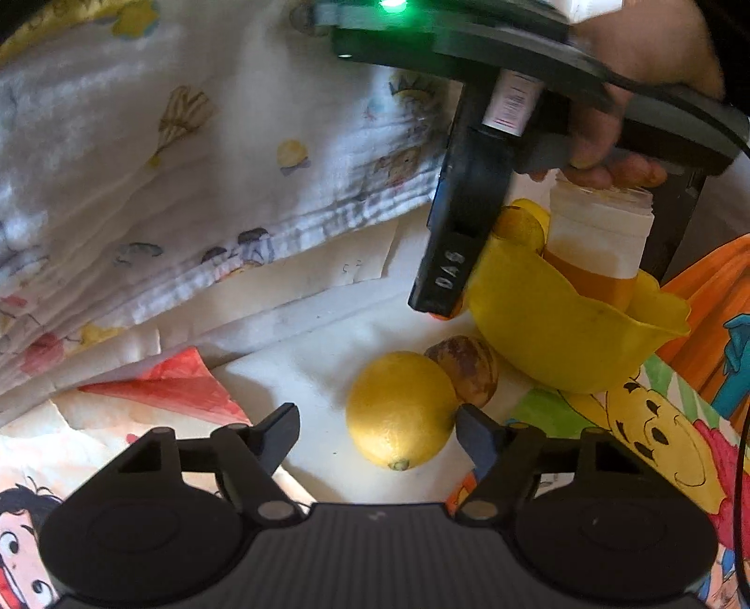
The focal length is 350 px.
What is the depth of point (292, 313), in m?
0.230
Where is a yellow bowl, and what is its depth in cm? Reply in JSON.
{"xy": [563, 328], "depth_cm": 19.7}
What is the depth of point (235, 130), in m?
0.115
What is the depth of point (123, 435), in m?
0.131
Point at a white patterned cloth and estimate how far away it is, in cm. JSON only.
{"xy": [211, 164], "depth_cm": 11.6}
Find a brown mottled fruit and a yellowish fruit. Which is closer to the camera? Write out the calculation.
Brown mottled fruit: pixel (467, 370), depth ≈ 18.9 cm
Yellowish fruit: pixel (518, 227), depth ≈ 23.6 cm
Comparison: 18.9 < 23.6
Closer: brown mottled fruit
